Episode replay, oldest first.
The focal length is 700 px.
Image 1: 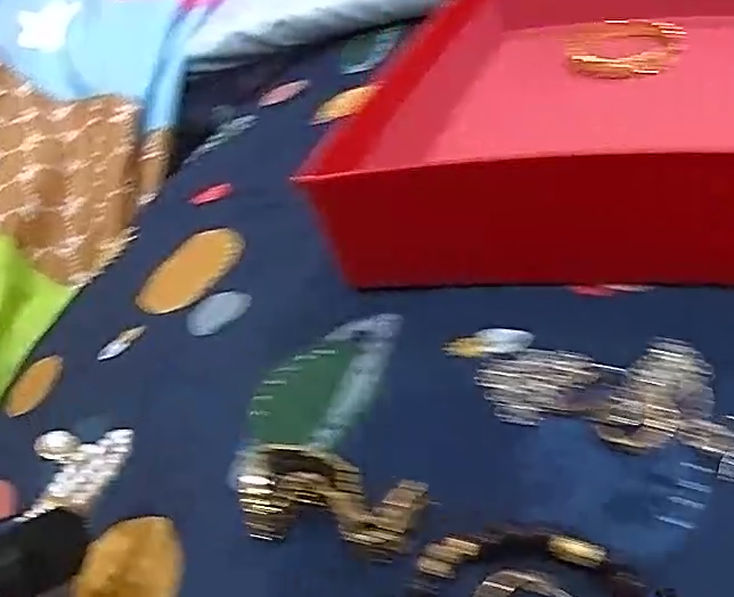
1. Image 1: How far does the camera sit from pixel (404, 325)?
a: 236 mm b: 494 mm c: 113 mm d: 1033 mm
a: 236 mm
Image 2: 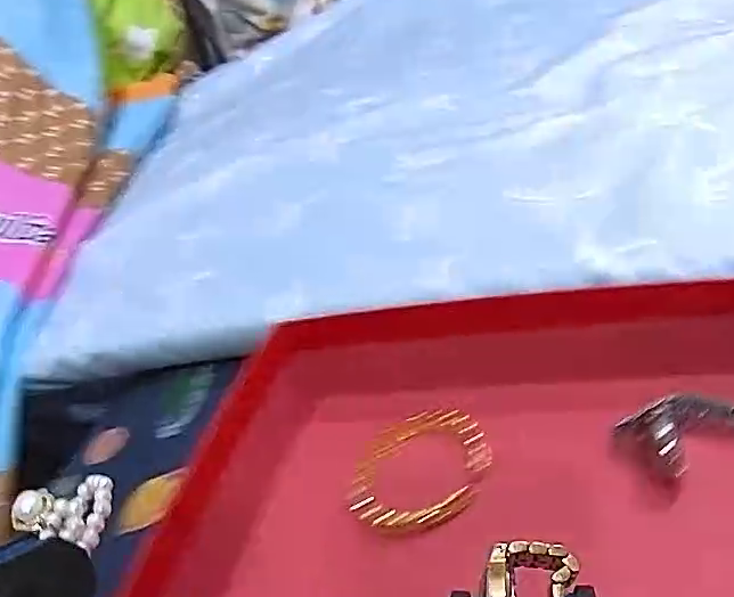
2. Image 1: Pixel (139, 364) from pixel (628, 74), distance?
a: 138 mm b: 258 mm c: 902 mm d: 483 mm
b: 258 mm
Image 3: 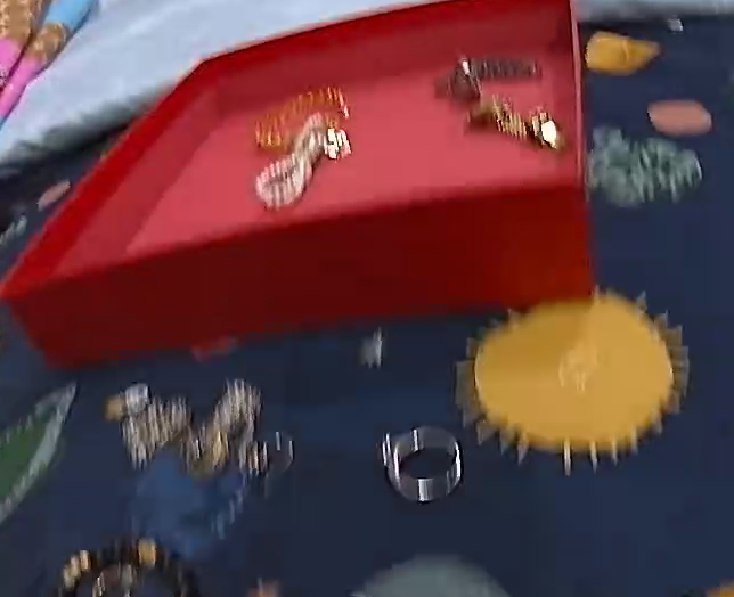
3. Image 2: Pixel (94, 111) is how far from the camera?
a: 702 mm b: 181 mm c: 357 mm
a: 702 mm
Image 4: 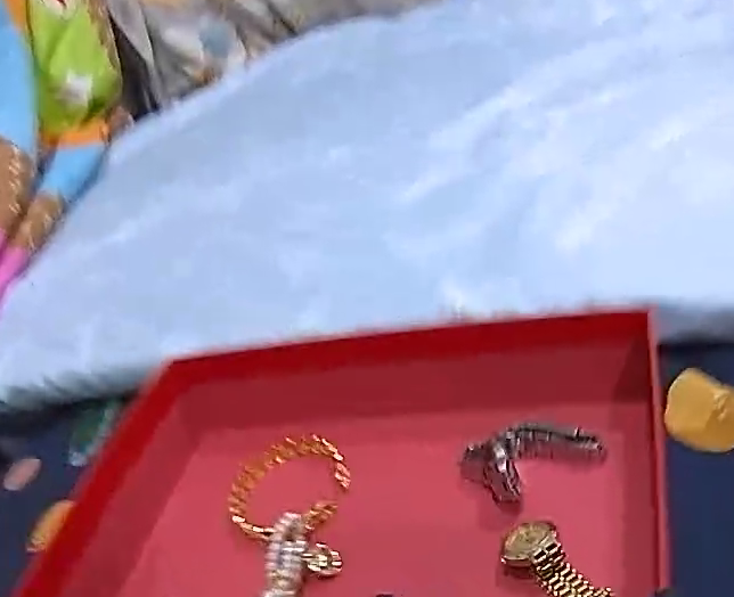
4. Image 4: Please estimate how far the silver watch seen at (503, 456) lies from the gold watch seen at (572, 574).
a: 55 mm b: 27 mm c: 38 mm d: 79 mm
a: 55 mm
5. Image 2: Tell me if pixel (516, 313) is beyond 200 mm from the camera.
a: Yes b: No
a: Yes
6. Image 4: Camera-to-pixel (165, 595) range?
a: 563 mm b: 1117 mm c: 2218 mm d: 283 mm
d: 283 mm
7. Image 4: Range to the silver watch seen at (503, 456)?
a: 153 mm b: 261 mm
b: 261 mm
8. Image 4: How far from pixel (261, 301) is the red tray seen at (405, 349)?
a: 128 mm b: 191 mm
a: 128 mm
